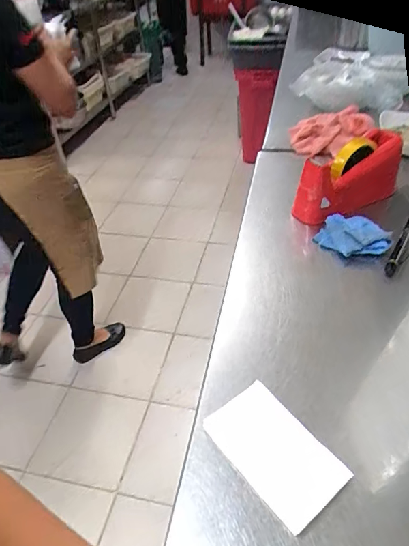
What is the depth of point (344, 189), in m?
0.660
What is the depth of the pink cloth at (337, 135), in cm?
88.8
